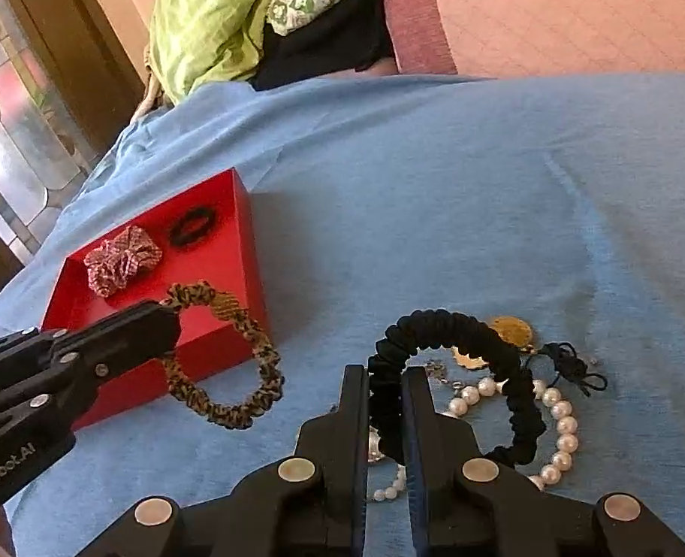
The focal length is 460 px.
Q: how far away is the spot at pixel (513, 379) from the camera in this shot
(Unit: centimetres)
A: 12.6cm
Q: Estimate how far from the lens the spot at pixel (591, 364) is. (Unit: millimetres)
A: 210mm
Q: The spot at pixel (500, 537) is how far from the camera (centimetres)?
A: 6.2cm
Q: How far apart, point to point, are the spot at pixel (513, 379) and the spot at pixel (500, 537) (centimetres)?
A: 7.0cm
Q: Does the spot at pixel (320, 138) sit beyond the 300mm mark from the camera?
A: Yes
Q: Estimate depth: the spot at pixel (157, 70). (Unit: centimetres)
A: 77.3cm
